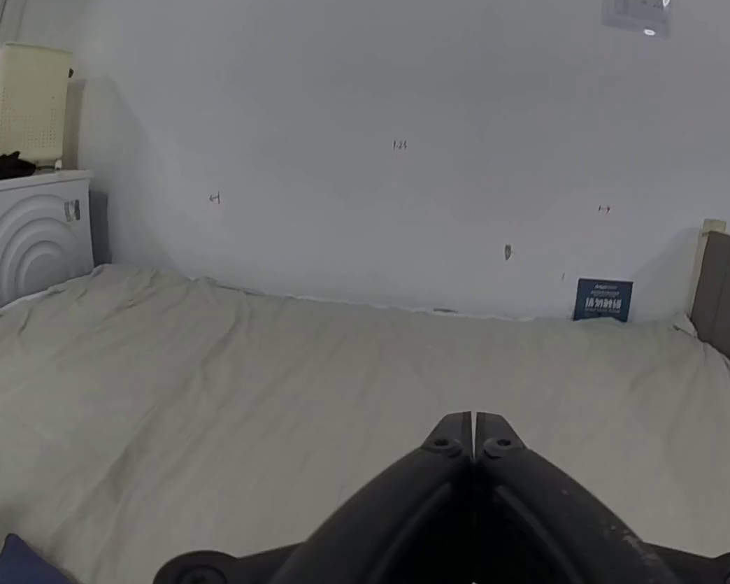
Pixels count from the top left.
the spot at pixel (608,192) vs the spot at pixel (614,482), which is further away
spot at pixel (608,192)

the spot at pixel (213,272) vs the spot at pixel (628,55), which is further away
spot at pixel (213,272)

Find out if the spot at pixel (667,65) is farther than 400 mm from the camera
Yep

